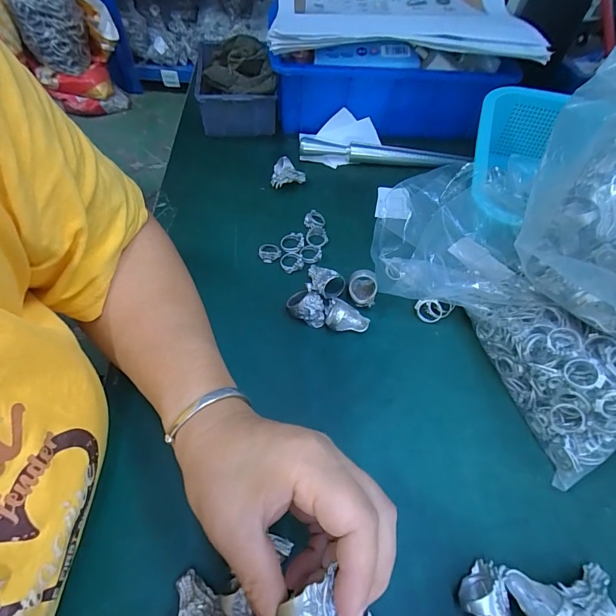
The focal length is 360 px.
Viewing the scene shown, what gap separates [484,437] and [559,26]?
1.598ft

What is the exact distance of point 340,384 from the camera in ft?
0.963

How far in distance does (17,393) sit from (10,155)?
0.101 m

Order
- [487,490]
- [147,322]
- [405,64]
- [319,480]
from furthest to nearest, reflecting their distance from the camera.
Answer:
[405,64] → [487,490] → [147,322] → [319,480]

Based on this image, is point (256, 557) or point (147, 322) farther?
point (147, 322)

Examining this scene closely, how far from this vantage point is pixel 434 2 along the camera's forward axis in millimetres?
470

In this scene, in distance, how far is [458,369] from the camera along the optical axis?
0.308 metres

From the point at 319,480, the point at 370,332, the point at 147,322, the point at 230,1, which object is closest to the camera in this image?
the point at 319,480

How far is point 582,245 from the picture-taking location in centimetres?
25.3

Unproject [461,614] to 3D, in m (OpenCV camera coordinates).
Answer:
(0.091, 0.182, 0.215)

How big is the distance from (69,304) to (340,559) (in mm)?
205

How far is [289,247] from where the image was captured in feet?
1.194

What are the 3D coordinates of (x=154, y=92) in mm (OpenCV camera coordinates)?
(-899, -1259, 2121)

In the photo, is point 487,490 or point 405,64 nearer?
point 487,490

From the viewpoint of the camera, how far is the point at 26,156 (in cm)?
15.5

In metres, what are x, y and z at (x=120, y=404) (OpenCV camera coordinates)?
(-0.142, 0.073, 0.275)

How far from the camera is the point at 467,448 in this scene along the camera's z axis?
0.271 meters

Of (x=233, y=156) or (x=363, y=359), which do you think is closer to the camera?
(x=363, y=359)

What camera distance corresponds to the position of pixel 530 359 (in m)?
0.266

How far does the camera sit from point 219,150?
0.455 m

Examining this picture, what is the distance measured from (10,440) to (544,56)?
0.534 metres

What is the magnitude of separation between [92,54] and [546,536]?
8.507 feet

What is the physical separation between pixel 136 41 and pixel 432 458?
2.665 meters
